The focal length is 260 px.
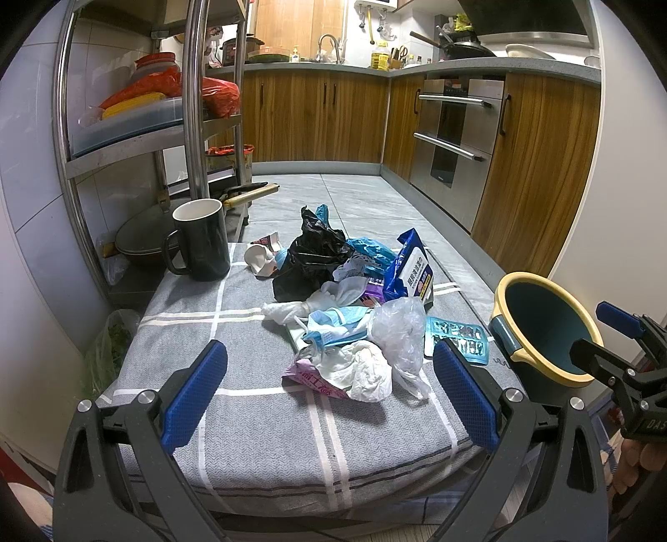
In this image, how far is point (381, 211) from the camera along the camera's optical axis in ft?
4.03

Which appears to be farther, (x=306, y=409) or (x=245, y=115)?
(x=245, y=115)

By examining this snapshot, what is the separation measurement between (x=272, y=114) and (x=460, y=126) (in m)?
1.15

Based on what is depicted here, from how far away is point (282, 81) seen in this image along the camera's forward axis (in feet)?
4.14

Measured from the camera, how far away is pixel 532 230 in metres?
0.56

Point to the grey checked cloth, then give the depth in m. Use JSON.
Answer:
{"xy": [258, 437], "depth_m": 0.200}

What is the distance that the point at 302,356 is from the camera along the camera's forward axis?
233 millimetres

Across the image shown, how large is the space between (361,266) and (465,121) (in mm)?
877

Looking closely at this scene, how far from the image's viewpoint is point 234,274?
1.313 feet

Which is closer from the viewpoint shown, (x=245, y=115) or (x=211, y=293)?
(x=211, y=293)

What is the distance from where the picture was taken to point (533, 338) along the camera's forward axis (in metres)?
0.42

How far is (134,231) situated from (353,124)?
1483 millimetres

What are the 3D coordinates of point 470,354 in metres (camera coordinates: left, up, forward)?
(-0.181, -0.104, 0.282)

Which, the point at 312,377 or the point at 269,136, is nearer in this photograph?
the point at 312,377

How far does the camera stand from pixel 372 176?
1750 millimetres

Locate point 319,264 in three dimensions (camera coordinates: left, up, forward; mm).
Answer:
(12, 10, 294)

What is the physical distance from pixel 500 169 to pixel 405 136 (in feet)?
2.61

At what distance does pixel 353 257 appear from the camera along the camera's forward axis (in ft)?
1.02
